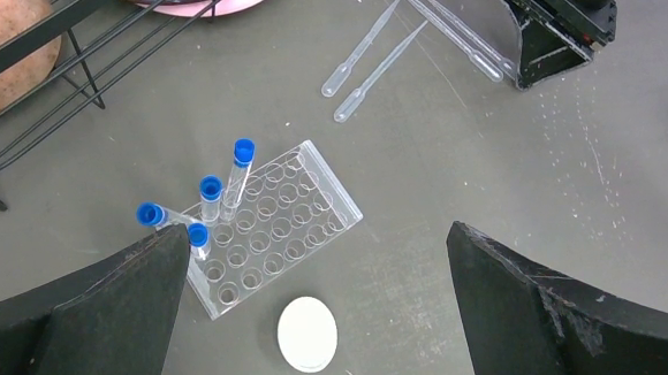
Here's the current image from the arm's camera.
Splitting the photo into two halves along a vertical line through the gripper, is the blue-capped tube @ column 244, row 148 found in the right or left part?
left
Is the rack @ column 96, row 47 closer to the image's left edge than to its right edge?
yes
